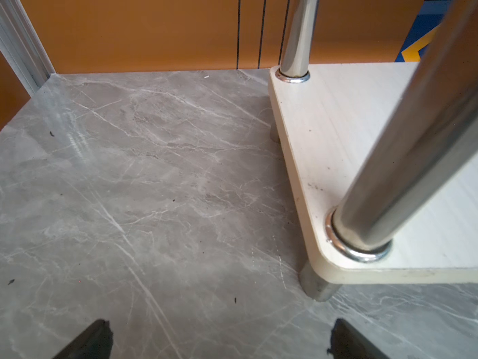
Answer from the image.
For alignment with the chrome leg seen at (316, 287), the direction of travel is right.
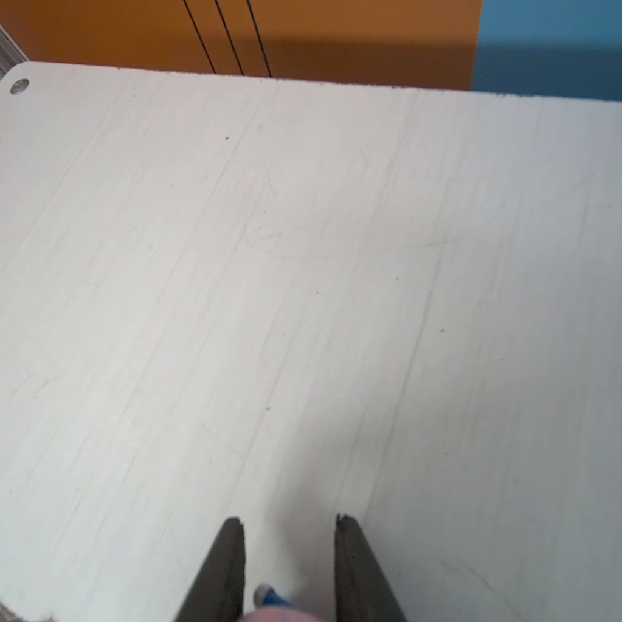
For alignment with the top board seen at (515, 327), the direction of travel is right.
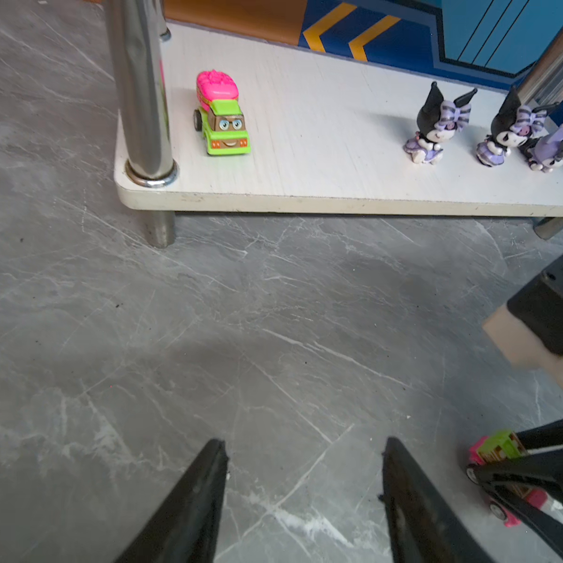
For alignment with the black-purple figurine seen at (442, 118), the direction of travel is right.
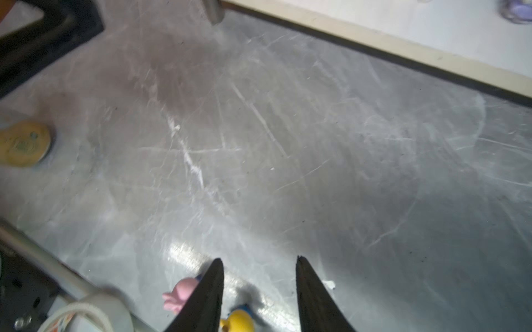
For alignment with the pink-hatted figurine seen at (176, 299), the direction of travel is left.
